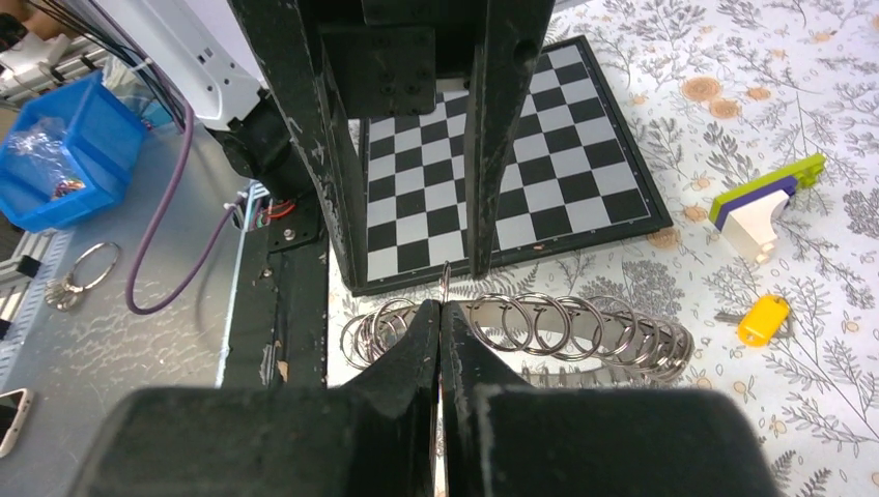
[request] Forward distance along the gripper's axis, fingertips to the small white block seen at (748, 232), in centimeters? Reply in plain English.
[reply] The axial distance from the jaws to the small white block seen at (748, 232) is 17 centimeters.
[request] How far are the fingers' ends from the chessboard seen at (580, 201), in centimeters? Reply in plain English.
[reply] Right now, the chessboard is 33 centimeters from the gripper tips.
[request] Lateral shift needed to align the end effector with the small white block seen at (748, 232), in centimeters? Reply in plain English.
[reply] To line the gripper up with the small white block seen at (748, 232), it needs to move 25 centimeters to the right.
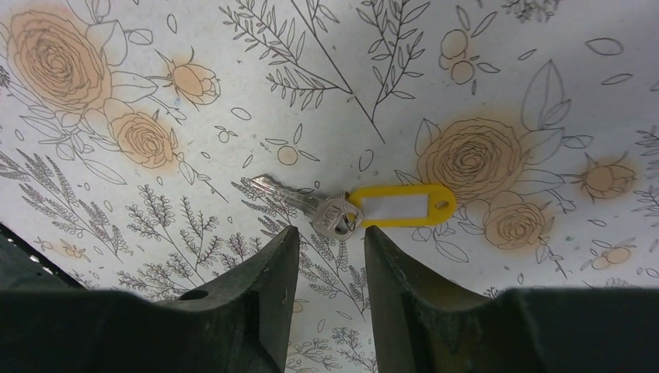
[request] Forward distance along the gripper's axis, fingertips to the yellow-tagged key, in centimeters? Reply in plain English.
[reply] The axial distance from the jaws to the yellow-tagged key is 1 centimeter.
[request] Lateral shift needed to align the end effector with the yellow-tagged key, in centimeters? Reply in plain English.
[reply] To line the gripper up with the yellow-tagged key, it needs to move 3 centimeters to the right.
